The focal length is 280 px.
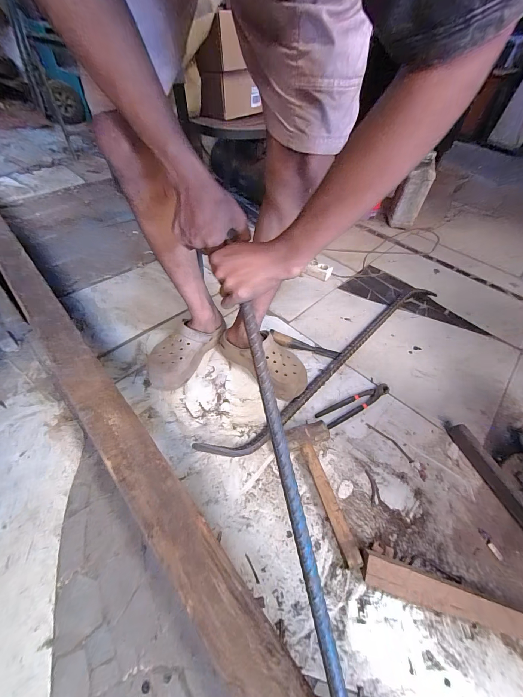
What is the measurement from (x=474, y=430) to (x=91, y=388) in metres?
0.913

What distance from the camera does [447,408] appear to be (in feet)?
2.495

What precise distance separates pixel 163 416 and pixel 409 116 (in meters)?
0.668

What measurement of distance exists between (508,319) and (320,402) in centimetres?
90.1

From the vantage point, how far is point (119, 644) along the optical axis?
1.401 feet

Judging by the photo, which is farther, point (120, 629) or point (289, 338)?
point (289, 338)

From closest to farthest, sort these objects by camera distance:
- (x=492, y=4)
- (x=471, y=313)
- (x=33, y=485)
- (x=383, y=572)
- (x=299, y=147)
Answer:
(x=492, y=4)
(x=299, y=147)
(x=383, y=572)
(x=33, y=485)
(x=471, y=313)

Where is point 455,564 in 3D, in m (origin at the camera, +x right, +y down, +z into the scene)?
(0.365, 0.407, 0.529)

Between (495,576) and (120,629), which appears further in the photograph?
(495,576)

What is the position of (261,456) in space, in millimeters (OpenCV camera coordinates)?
(0, 242, 630)

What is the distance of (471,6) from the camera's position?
177mm

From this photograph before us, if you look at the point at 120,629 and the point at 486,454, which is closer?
the point at 120,629

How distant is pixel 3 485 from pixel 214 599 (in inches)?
18.94

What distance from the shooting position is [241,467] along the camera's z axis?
61.2 centimetres

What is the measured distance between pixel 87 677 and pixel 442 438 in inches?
31.42

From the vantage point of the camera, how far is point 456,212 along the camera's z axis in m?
1.650

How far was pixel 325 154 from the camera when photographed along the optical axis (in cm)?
40.3

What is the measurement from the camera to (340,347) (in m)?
0.859

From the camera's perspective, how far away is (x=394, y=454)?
658 mm

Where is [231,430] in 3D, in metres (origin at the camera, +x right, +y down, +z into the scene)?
(-0.072, 0.196, 0.665)

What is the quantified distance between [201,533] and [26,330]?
2.461 feet

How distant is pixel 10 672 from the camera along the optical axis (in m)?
0.404

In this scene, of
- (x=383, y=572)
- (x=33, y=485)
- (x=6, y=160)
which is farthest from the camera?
(x=6, y=160)
